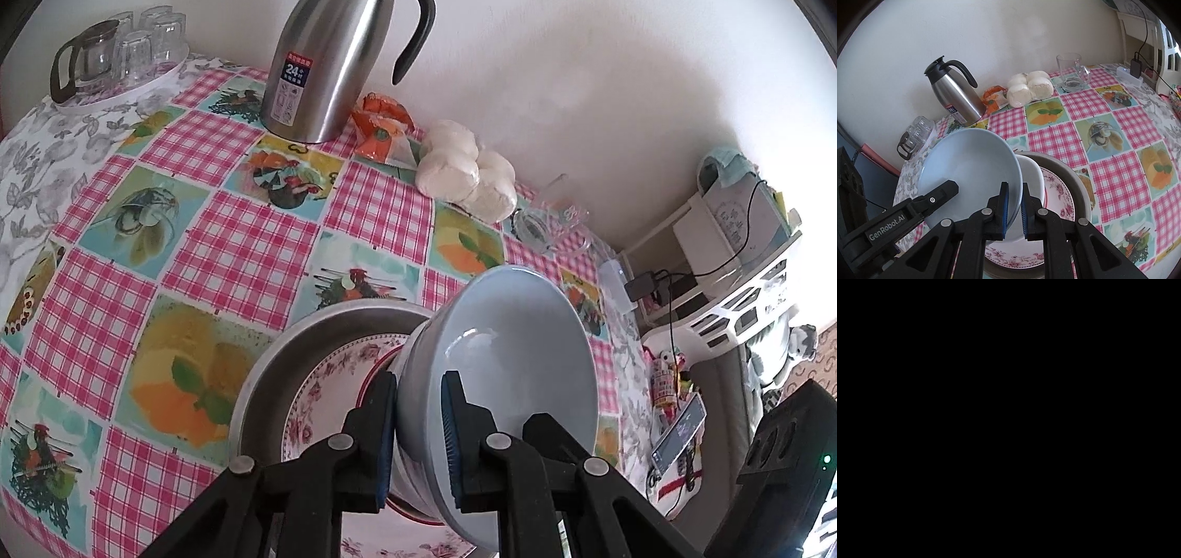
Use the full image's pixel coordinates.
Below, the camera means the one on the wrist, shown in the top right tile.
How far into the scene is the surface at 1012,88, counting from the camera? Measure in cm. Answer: approx. 36.6cm
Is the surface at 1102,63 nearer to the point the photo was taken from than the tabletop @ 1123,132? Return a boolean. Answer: false
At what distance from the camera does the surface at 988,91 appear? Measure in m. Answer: approx. 0.479m
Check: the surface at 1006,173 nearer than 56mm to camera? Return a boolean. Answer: false
